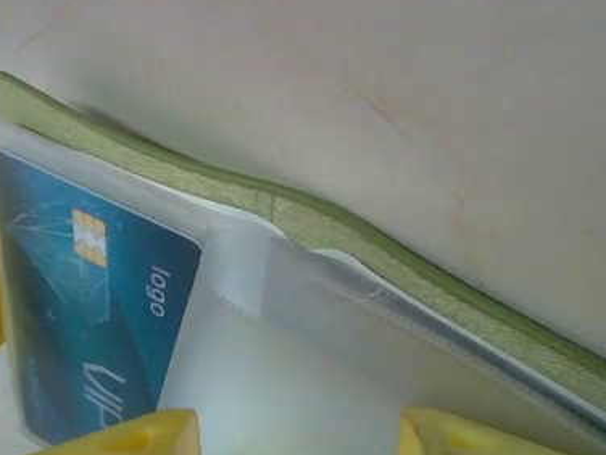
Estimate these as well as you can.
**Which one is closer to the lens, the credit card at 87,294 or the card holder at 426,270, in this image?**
card holder

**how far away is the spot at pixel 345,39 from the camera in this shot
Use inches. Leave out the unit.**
3.6

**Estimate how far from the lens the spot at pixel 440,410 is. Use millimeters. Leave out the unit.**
96

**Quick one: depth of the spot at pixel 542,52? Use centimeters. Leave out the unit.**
7.3

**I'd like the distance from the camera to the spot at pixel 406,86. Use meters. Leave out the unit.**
0.087

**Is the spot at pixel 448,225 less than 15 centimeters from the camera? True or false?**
true

